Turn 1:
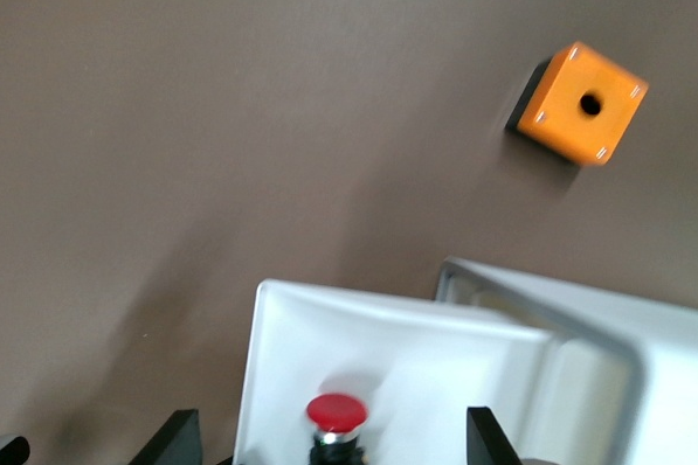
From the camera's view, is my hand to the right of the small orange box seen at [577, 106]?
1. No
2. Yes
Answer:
1.
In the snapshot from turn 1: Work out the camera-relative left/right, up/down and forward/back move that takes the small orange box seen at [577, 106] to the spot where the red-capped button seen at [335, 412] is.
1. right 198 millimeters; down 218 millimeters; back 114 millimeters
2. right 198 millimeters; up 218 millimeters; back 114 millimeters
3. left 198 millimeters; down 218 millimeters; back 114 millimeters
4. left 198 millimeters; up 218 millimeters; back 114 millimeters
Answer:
3.
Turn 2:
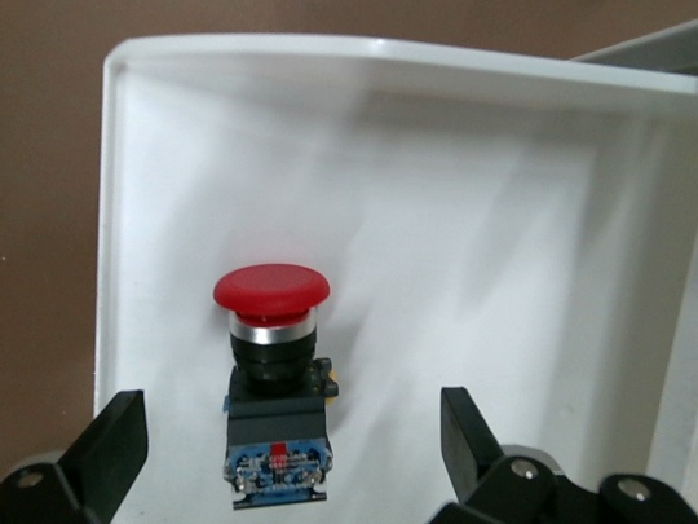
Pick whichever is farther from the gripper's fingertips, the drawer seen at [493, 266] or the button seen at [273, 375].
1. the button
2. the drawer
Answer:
2.
